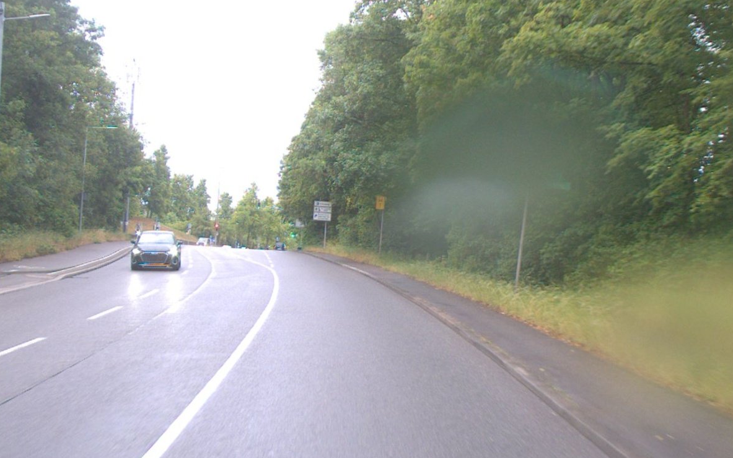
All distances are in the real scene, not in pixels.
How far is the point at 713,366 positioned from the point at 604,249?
44.6ft

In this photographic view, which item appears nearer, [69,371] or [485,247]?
[69,371]

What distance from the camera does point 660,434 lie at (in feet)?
24.0

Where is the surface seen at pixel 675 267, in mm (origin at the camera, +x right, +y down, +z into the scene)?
(6574, 787, 21134)

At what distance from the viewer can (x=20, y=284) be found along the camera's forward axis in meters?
27.2

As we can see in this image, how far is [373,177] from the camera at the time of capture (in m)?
48.1

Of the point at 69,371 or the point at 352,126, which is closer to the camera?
the point at 69,371

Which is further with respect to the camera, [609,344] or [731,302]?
[731,302]

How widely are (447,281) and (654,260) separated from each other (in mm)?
7049

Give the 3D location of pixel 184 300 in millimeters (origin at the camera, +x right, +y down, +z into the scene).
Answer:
(-4083, 1537, 22568)

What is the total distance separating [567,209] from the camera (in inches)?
1009

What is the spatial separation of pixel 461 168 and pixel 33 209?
29428 mm

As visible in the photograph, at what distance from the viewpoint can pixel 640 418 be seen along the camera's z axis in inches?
318

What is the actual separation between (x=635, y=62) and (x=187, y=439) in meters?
15.0

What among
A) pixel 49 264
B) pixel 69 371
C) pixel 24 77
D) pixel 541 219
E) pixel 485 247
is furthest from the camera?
pixel 24 77

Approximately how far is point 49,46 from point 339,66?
19.3 m

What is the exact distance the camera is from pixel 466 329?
15555 mm

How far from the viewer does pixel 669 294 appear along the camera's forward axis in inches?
725

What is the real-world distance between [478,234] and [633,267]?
12.1m

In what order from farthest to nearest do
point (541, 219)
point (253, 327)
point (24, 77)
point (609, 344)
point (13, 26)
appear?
point (24, 77) → point (13, 26) → point (541, 219) → point (253, 327) → point (609, 344)

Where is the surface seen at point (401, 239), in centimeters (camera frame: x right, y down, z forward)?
(181, 51, 5143)

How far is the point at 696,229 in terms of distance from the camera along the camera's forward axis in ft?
73.8

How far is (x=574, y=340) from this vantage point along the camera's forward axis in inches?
558
